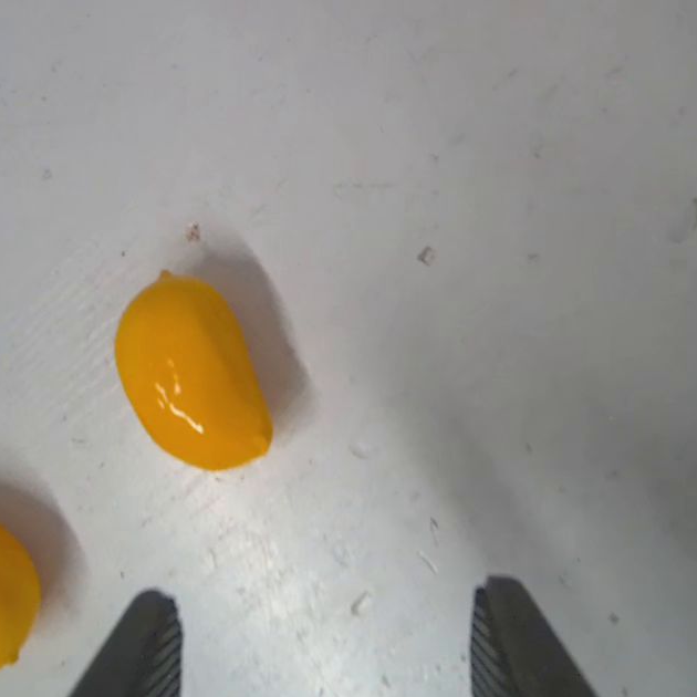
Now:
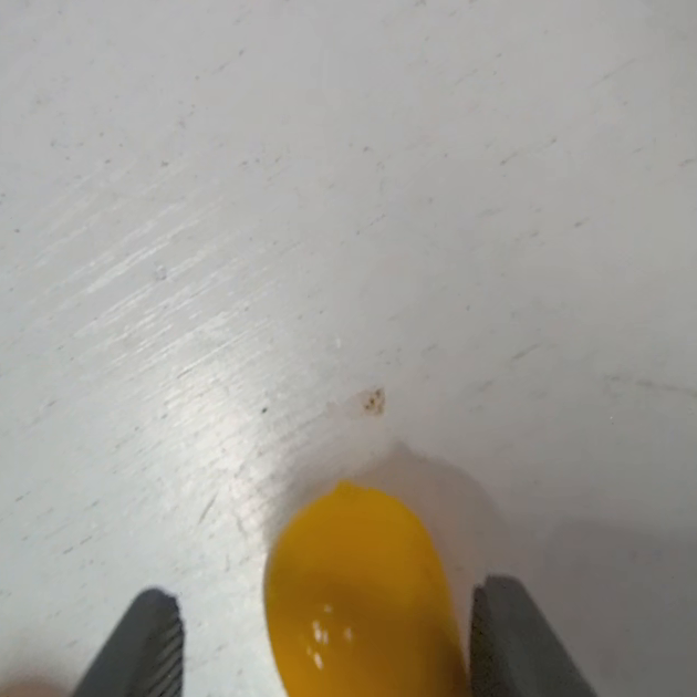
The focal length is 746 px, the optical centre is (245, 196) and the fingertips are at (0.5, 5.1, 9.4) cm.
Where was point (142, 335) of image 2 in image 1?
[37, 219]
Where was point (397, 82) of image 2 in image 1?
[190, 19]
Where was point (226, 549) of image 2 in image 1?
[104, 353]
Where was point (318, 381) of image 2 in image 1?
[156, 226]
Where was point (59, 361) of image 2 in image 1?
out of view
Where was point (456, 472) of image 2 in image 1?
[247, 266]
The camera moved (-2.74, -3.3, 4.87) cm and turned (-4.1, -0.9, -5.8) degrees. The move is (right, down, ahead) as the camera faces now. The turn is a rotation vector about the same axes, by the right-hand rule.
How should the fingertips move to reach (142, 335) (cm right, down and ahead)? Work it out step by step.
Same point in image 1: (37, 219)
Lens distortion: small
Corrected for the turn = (37, 219) rotated by (4.1, 0.9, 5.8) degrees = (51, 145)
Parallax in y = 145 - 335 = -190 px
Pixels from centre = 145 - 196 = -51 px
Depth = (focal length × move down - pixels from centre × move ahead) / parallax = (746 × (-3.3) - (-51) × 4.87) / (-190) = (-2461.8 - (-248.37)) / (-190) = -2213.43 / (-190) = 11.6 cm
Right of the camera ≈ -1.6 cm
Down from the camera ≈ 2.0 cm
From the fingertips = (right, down, depth) - fingertips = (-1.6, 2.0, 11.6) - (0.5, 5.1, 9.4) = (-2.1, -3.1, 2.2) cm
Would closing now pinch that exact spot? no
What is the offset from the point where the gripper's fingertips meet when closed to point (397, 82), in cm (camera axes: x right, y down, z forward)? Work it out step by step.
Same point in image 1: (190, 19)
Lens distortion: small
Corrected for the turn = (190, 19) rotated by (4.1, 0.9, 5.8) degrees = (222, -42)
Parallax in x = 222 - 397 = -175 px
Pixels from centre = 222 - 245 = -23 px
Depth = (focal length × move right - pixels from centre × move ahead) / parallax = (746 × (-2.74) - (-23) × 4.87) / (-175) = (-2044.04 - (-112.01)) / (-175) = -1932.03 / (-175) = 11.0 cm
Right of the camera = (x - centre x) × depth / focal length = (397 - 245) × 11.0 / 746 = 2.2 cm
Down from the camera = (y - centre y) × depth / focal length = (82 - 196) × 11.0 / 746 = -1.7 cm
From the fingertips = (right, down, depth) - fingertips = (2.2, -1.7, 11.0) - (0.5, 5.1, 9.4) = (1.7, -6.8, 1.6) cm
Would closing now pinch that exact spot? no
